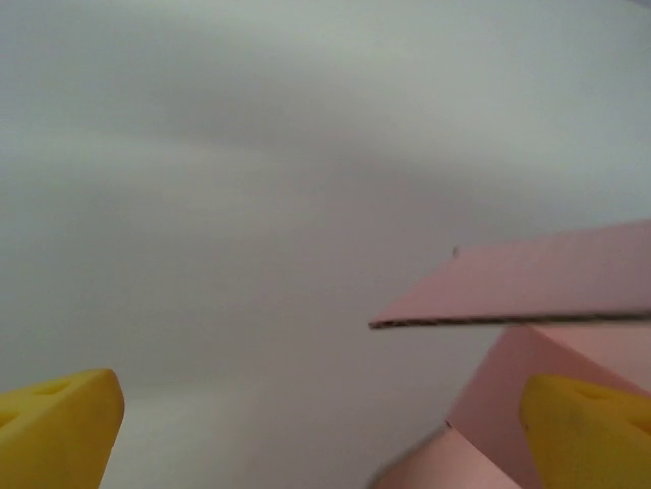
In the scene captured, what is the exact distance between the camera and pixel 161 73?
208 mm

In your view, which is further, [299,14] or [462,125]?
[462,125]

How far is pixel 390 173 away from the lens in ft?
0.844

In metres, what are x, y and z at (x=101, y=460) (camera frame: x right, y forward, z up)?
(-0.048, 0.087, -0.047)

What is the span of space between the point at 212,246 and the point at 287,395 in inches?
3.07

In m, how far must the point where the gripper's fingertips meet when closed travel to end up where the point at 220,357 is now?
0.096

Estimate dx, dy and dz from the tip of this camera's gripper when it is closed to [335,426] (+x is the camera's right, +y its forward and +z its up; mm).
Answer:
(4, 95, -51)

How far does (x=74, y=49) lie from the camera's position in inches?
7.54

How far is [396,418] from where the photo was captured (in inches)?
7.99

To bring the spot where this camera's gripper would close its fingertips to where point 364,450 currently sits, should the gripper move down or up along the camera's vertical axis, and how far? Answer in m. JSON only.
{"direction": "down", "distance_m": 0.064}

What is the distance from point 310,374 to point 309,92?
0.551 feet

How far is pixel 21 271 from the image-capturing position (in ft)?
0.504

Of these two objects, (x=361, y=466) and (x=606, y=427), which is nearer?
(x=606, y=427)

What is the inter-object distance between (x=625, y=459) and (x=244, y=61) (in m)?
0.242

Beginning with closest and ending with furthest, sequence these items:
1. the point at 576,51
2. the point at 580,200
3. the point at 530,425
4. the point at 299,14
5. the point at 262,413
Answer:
1. the point at 530,425
2. the point at 262,413
3. the point at 299,14
4. the point at 580,200
5. the point at 576,51

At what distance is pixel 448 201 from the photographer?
273mm

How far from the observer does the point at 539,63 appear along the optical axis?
1.305 feet

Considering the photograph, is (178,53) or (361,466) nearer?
(361,466)

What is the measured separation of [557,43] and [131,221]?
1.564 ft

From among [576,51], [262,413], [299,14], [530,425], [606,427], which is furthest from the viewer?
[576,51]

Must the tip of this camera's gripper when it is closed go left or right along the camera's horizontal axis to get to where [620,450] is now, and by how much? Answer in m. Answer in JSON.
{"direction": "right", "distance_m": 0.047}

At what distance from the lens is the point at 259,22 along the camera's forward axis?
9.84 inches

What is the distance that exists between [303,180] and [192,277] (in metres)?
0.083

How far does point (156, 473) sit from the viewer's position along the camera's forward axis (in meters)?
0.151

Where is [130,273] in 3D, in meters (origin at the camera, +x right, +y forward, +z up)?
(-0.082, 0.171, -0.012)

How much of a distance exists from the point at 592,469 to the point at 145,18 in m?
0.261

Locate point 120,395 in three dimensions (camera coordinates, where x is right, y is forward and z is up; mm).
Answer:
(-48, 95, -36)
